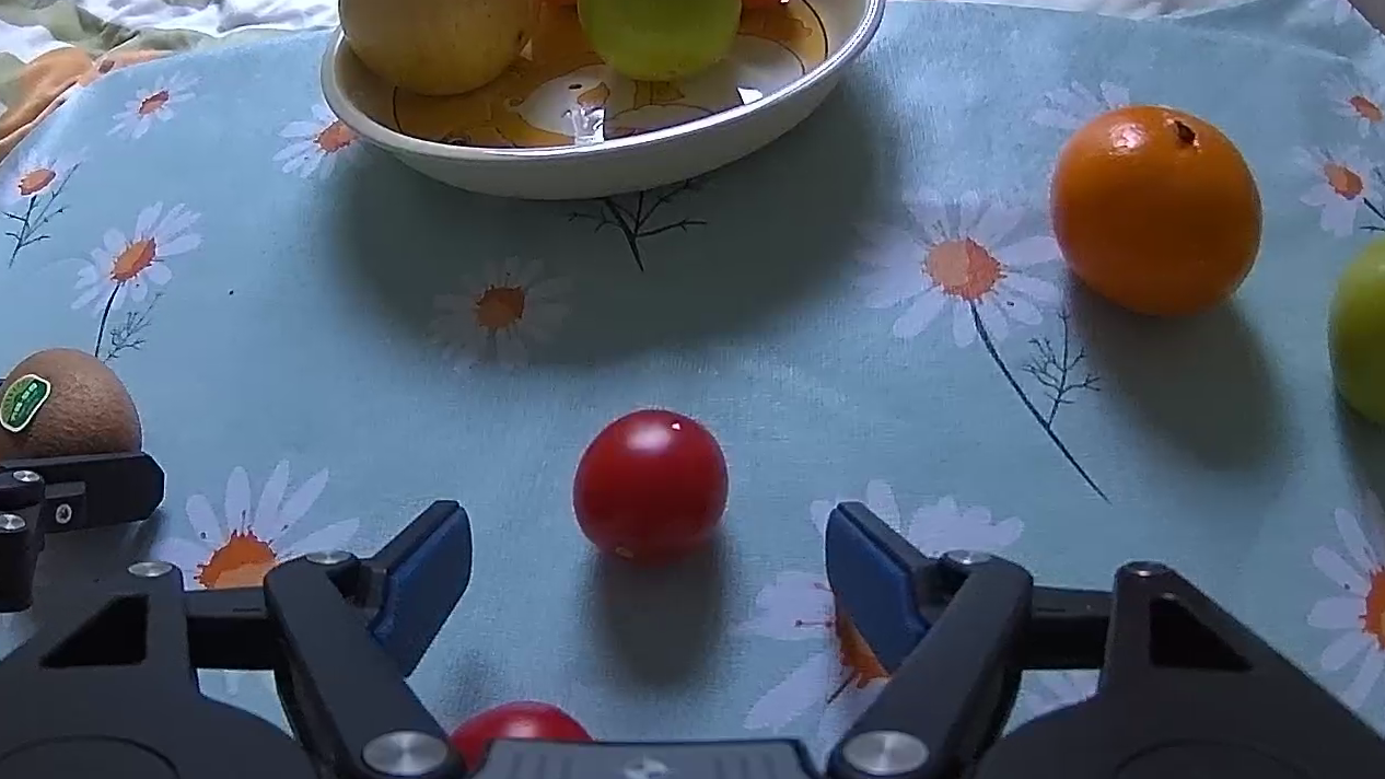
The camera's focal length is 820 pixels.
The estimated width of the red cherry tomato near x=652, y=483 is 3 cm.
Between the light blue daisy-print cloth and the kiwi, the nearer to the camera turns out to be the kiwi.
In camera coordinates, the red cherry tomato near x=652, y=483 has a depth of 16 cm.
